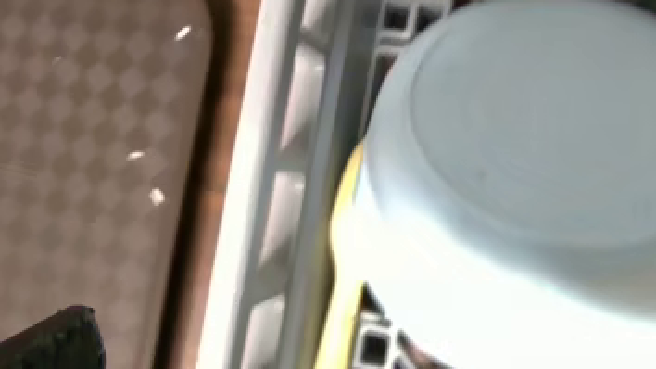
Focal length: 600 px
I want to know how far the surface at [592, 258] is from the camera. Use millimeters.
127

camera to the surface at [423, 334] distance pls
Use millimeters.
161

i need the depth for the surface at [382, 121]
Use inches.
6.1

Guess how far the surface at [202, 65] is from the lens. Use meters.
0.275

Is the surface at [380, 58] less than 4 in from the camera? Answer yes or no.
No.

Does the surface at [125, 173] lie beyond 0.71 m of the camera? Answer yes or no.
No.

